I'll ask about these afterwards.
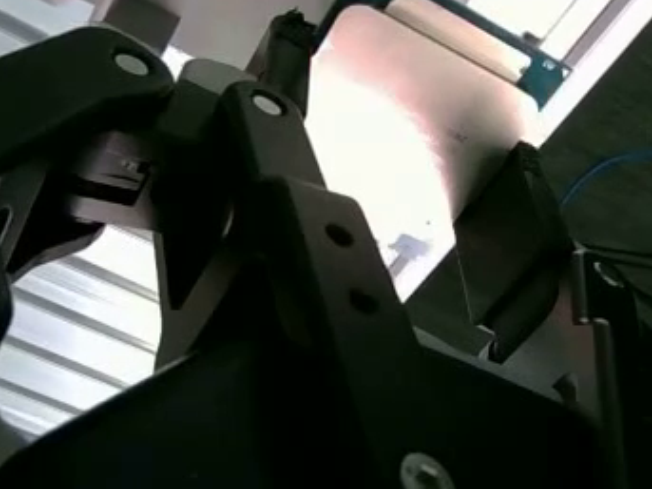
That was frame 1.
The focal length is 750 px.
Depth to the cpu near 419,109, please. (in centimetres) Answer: 14.2 cm
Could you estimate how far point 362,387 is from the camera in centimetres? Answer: 7.0 cm
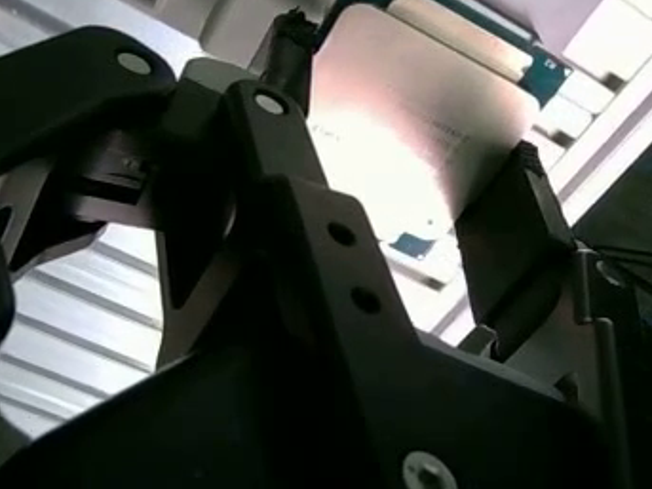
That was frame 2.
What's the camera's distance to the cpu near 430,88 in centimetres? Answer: 14.4 cm
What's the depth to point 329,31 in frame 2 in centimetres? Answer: 13.8 cm
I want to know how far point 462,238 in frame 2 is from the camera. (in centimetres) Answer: 15.7 cm
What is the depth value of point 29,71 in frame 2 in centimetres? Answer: 9.5 cm
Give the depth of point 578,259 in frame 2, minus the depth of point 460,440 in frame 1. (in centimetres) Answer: 5.1 cm
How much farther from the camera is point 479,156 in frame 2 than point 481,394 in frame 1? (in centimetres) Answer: 6.6 cm
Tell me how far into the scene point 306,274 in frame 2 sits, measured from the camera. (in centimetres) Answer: 8.1 cm
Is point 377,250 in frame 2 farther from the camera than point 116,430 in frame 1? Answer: yes
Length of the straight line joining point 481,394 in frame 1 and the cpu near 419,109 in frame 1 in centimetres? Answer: 7.0 cm
